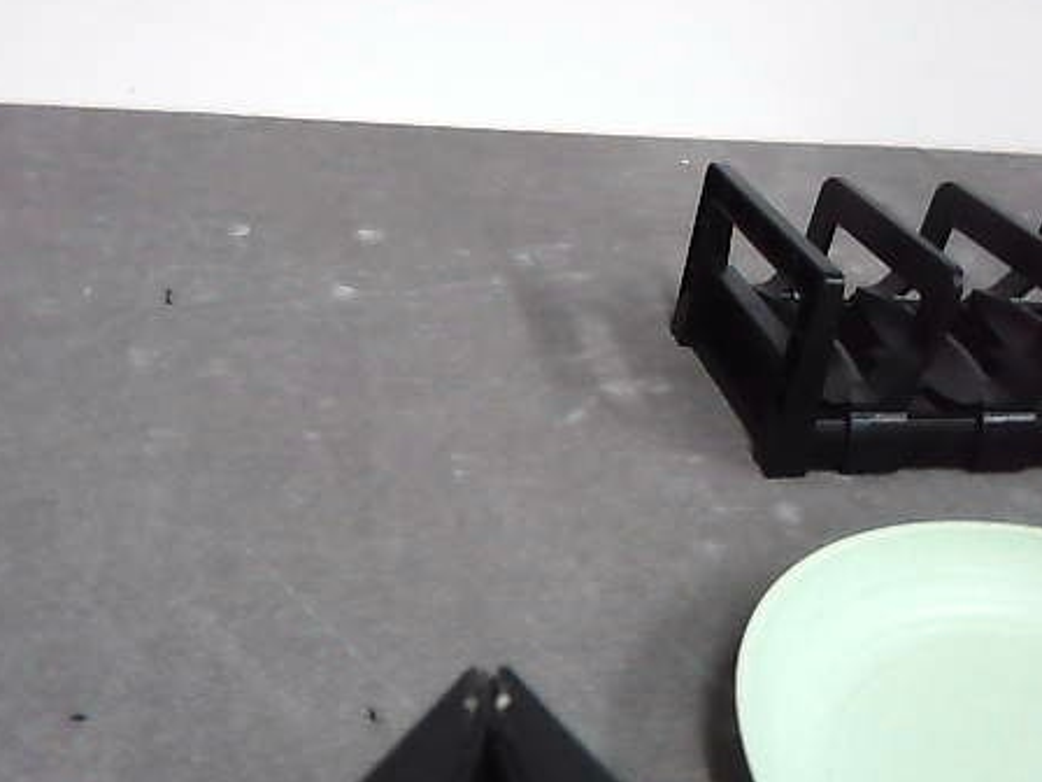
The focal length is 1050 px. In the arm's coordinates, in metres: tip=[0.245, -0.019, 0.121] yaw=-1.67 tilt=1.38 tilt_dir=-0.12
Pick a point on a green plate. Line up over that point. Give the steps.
Green plate: pixel (994, 734)
Where the gripper would land: below the picture
Gap right in the picture ~ 0.148 m
Gap up in the picture ~ 0.121 m
Picture right, in the arm's axes = (cos(yaw), sin(yaw)) = (cos(-1.67), sin(-1.67)) = (-0.099, -0.995)
Picture up, in the arm's axes = (-sin(yaw), cos(yaw)) = (0.995, -0.099)
Move = gap right * picture right + gap up * picture up = 0.148 * (-0.099, -0.995) + 0.121 * (0.995, -0.099) = (0.106, -0.159) m
New position = tip + move = (0.245, -0.019) + (0.106, -0.159) = (0.351, -0.178) m
Distance to move = sqrt(0.106**2 + (-0.159)**2) = 0.191 m
Lined up to begin with (within 0.02 m)? 0.191 >= 0.02, so no
